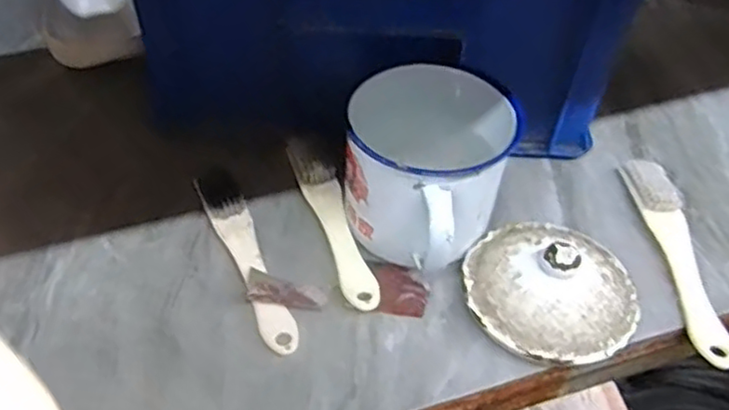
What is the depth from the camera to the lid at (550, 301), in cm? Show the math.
Edge pixels: (465, 295), (638, 296)
Physical size parallel to the image plane ≈ 10.4 cm
Size in the image = √((638 - 465)² + (296 - 295)²) = 173 px
Focal length ≈ 660 px
Depth = focal length × physical size / size in the image = 660 × 10.4 / 173 = 39.7 cm
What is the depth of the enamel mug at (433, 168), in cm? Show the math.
Edge pixels: (429, 64), (429, 272)
Physical size parallel to the image plane ≈ 13.2 cm
Size in the image = 272 - 64 = 208 px
Depth = focal length × physical size / size in the image = 660 × 13.2 / 208 = 41.9 cm
